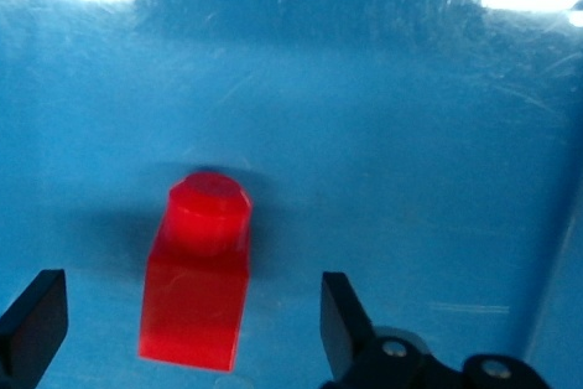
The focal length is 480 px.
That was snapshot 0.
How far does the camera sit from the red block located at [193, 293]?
14.3 cm

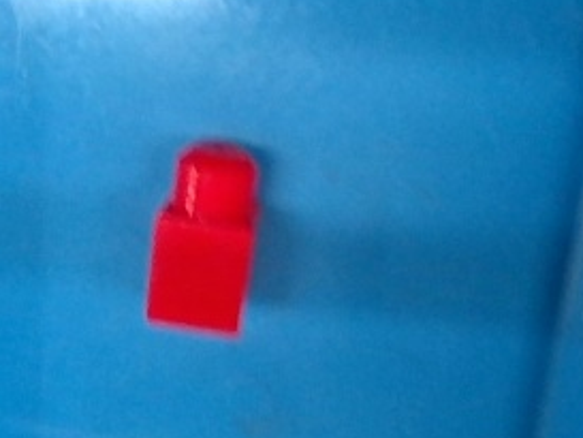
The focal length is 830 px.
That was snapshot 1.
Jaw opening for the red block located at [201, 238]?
3.1 cm

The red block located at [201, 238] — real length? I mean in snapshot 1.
6.2 cm

